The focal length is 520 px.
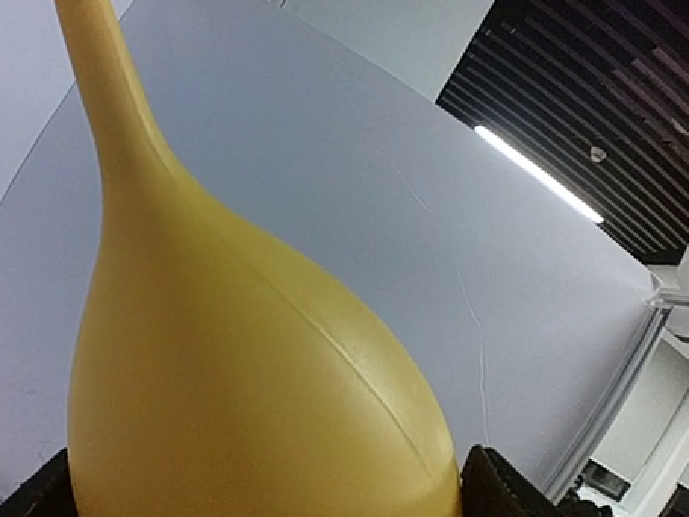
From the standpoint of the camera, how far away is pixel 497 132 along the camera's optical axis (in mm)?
3089

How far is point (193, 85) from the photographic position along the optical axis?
72.7 centimetres

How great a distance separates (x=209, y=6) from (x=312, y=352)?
2.604 ft

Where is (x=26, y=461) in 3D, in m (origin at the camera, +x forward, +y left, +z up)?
(0.724, 0.533, -0.365)

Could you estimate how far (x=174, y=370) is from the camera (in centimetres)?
7.0

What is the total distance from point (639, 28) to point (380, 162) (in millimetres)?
1539

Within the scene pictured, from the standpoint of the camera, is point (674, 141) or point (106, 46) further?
point (674, 141)

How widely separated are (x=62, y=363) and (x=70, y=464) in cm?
77.5

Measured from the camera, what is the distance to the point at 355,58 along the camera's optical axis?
75.1cm

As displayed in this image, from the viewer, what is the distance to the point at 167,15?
717 mm

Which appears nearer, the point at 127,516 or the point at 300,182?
the point at 127,516

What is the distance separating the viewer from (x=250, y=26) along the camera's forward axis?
0.732 m

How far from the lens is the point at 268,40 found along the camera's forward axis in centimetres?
73.6

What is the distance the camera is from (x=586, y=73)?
2076 mm

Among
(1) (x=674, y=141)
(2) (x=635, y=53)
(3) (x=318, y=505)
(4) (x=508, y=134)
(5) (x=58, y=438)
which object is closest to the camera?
(3) (x=318, y=505)

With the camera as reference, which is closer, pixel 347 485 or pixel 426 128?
pixel 347 485

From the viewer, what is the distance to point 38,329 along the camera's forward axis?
72.3cm

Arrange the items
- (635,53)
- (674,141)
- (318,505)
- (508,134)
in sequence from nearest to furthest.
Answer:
(318,505), (635,53), (674,141), (508,134)

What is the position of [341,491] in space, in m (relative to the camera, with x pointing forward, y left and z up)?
(0.072, 0.000, -0.035)

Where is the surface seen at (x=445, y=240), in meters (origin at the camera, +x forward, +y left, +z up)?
(0.779, -0.155, 0.026)

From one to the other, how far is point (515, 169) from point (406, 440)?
77.3cm

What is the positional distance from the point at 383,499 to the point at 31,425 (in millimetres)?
871
